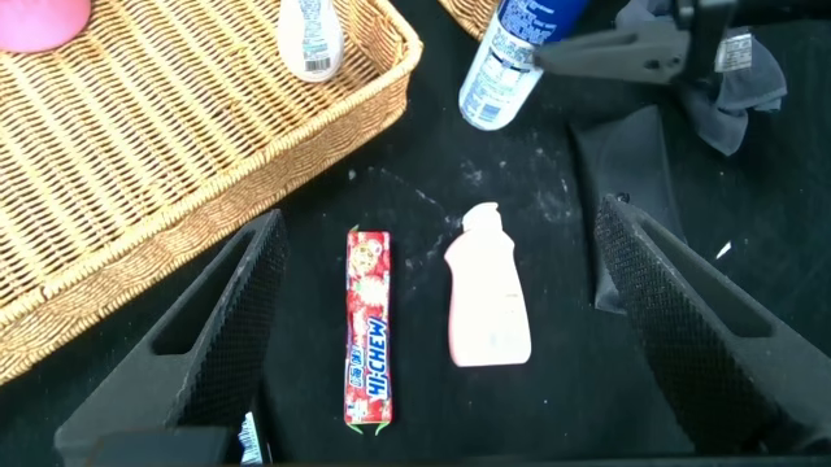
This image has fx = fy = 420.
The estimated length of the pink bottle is 4.5 in.
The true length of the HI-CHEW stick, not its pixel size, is 4.9 in.
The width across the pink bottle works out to 1.8 in.
